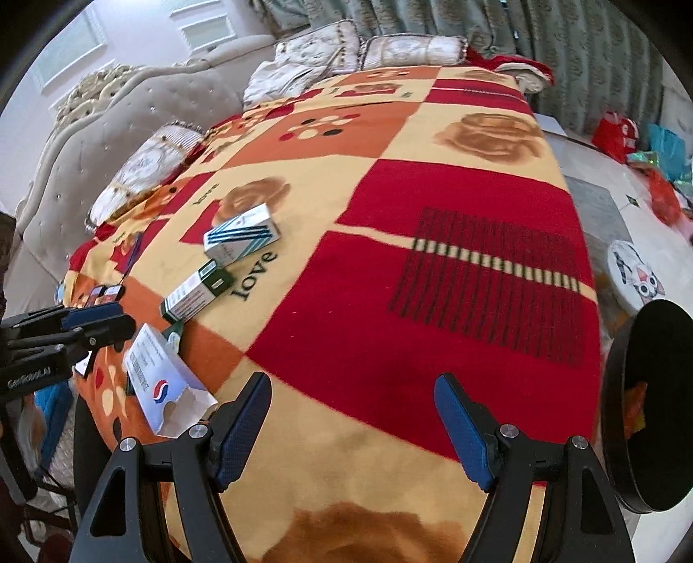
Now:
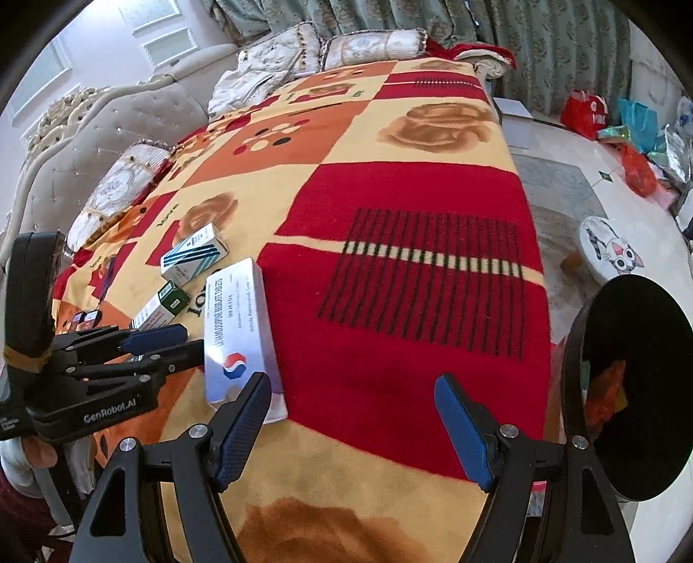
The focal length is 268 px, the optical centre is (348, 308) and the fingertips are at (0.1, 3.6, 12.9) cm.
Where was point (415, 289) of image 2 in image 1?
[486, 293]
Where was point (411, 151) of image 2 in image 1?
[469, 157]
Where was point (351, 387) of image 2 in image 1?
[423, 386]
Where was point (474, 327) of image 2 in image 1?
[540, 334]
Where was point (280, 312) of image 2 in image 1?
[347, 303]
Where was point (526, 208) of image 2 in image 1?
[579, 227]
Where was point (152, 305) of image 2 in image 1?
[190, 283]
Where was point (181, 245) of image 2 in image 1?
[229, 223]
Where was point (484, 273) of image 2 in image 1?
[547, 284]
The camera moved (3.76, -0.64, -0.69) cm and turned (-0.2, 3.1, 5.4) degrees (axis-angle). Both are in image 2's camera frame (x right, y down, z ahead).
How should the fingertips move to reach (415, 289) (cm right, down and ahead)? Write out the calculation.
In image 1: (486, 293)
Lens distortion: too large to triangulate
Depth by eye ≈ 17.5 cm
Right of the camera = (x − centre x) × depth / focal length = (415 − 348) × 17.5 / 268 = 4.4 cm
Down from the camera = (y − centre y) × depth / focal length = (289 − 308) × 17.5 / 268 = -1.2 cm
Offset = (right, down, depth) − fingertips = (4.4, -1.2, 17.5) − (0.1, 3.6, 12.9) = (4.3, -4.8, 4.6) cm
Between the fingers? no
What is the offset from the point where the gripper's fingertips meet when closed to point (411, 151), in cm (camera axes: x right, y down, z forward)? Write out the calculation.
In image 1: (469, 157)
Lens distortion: too large to triangulate
Depth by eye ≈ 26.2 cm
Right of the camera ≈ 7.2 cm
Down from the camera ≈ -17.9 cm
Offset = (right, down, depth) − fingertips = (7.2, -17.9, 26.2) − (0.1, 3.6, 12.9) = (7.1, -21.5, 13.3) cm
Between the fingers? no
